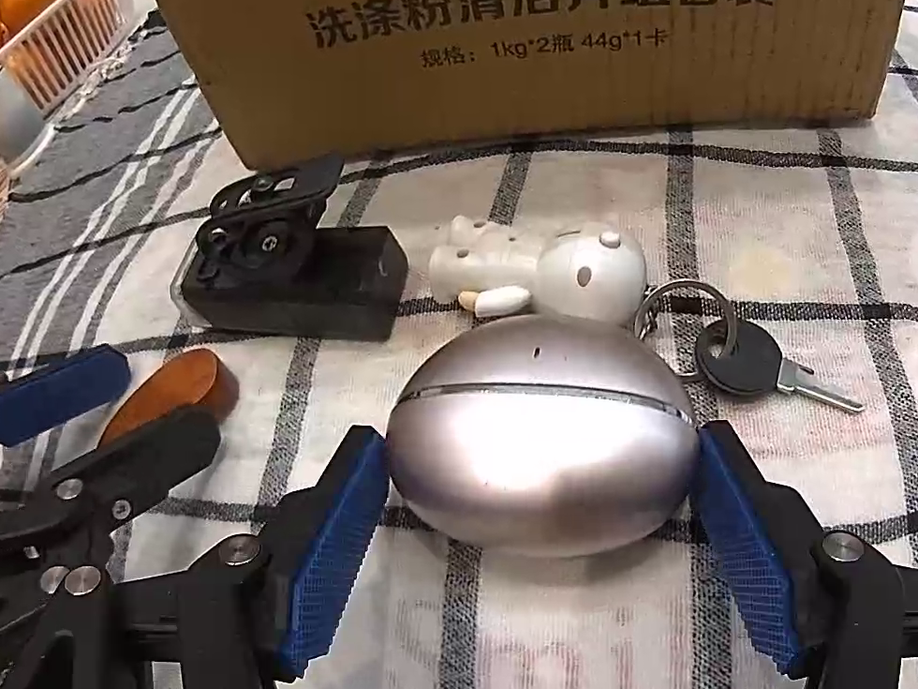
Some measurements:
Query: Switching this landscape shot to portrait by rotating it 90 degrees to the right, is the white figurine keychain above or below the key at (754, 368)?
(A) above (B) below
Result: (A) above
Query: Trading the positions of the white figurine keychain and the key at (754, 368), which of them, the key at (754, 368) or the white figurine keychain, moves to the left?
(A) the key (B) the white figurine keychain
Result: (A) the key
